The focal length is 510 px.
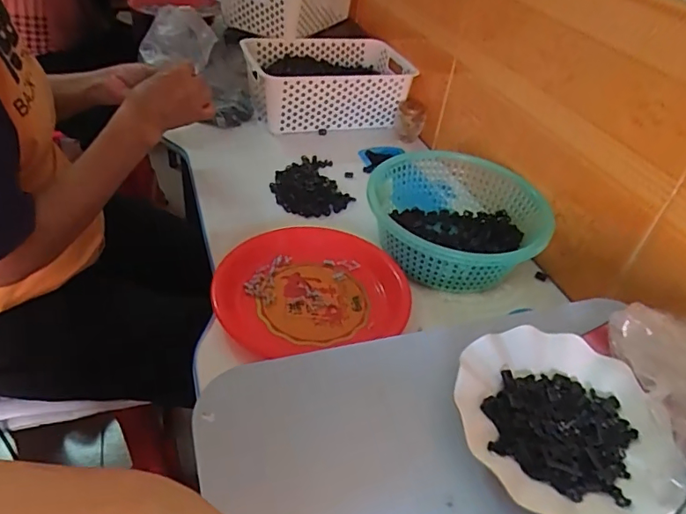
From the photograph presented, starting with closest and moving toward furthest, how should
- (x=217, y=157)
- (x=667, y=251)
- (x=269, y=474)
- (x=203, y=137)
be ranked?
(x=269, y=474)
(x=667, y=251)
(x=217, y=157)
(x=203, y=137)

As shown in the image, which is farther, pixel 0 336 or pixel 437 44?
pixel 437 44

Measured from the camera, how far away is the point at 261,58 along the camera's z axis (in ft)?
3.059

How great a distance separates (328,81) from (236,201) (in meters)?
0.260

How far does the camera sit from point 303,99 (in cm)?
84.8

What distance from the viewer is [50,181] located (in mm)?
622

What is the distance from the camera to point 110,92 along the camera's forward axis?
2.373ft

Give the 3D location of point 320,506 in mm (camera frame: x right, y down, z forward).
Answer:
(-16, 185, 377)

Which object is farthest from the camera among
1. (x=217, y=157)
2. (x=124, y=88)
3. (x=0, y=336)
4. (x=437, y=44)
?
(x=437, y=44)

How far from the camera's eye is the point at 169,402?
703 mm

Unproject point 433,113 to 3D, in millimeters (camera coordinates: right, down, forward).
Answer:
(159, -253, 892)

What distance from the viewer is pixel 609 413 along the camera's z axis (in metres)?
0.444

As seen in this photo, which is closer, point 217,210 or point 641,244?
point 641,244

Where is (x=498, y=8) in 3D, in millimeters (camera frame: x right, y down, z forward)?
(250, -399, 815)

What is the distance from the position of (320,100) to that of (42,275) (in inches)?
19.50

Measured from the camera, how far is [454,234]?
0.729 m

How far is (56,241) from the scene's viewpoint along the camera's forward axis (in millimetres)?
609

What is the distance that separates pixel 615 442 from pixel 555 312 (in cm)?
15.7

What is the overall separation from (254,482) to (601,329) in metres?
0.367

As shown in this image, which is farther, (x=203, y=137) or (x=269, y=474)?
(x=203, y=137)

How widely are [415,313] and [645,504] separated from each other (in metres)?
0.318

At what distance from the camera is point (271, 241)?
660 millimetres

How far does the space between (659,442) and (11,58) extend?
2.435ft
